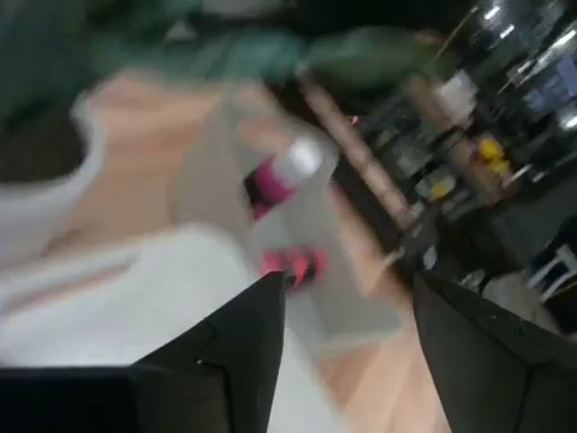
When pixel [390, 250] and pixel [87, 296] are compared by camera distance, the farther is pixel [390, 250].
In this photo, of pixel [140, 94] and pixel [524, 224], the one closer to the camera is pixel [140, 94].
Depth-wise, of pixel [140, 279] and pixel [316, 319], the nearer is pixel [140, 279].
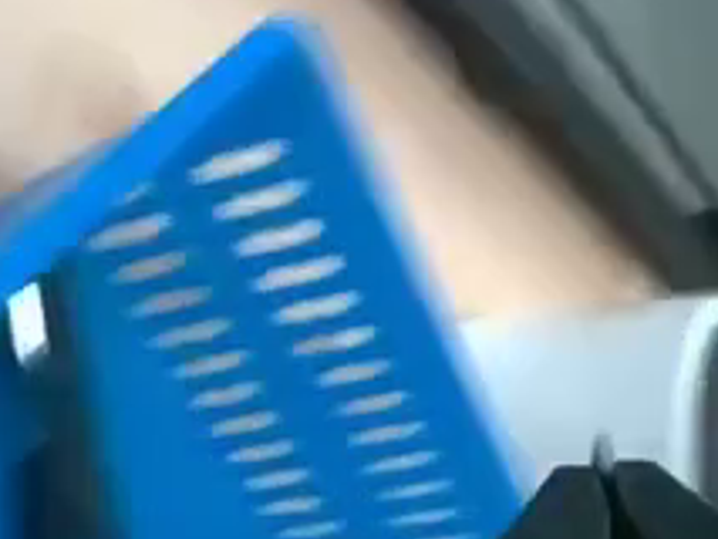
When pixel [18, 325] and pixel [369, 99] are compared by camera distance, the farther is pixel [369, 99].
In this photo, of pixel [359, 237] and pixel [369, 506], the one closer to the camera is pixel [359, 237].
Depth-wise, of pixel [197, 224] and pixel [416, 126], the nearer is pixel [197, 224].
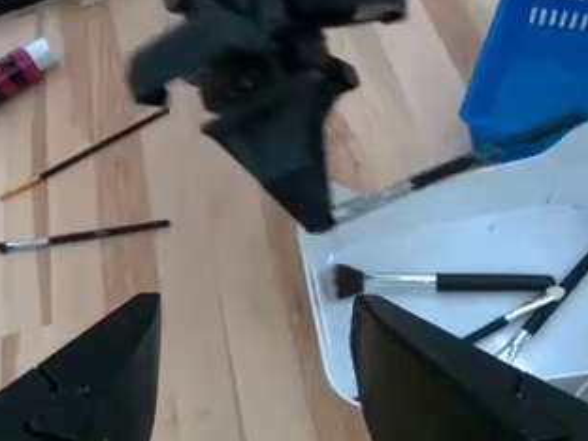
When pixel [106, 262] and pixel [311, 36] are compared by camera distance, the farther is pixel [106, 262].
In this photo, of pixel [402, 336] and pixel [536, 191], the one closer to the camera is pixel [402, 336].
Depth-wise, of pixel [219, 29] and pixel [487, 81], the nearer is pixel [219, 29].
